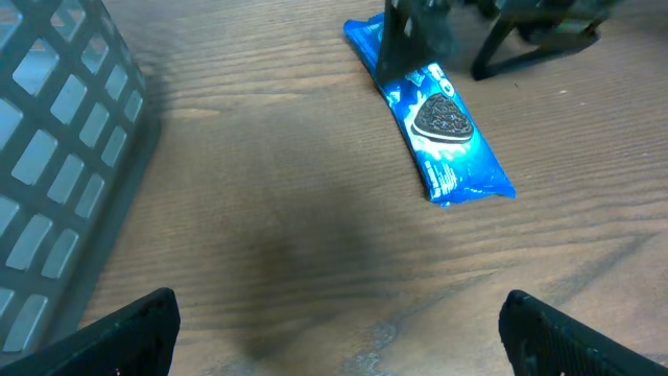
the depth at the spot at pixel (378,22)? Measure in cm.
29.4 centimetres
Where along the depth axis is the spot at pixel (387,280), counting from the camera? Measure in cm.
22.3 centimetres
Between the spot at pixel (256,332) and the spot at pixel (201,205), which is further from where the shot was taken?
The spot at pixel (201,205)
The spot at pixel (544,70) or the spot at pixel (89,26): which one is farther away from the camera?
The spot at pixel (544,70)
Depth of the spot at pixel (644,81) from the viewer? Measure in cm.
28.5 centimetres
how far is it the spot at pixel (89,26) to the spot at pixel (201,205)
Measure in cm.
12.8 centimetres
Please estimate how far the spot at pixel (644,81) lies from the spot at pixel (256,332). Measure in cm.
36.7 centimetres
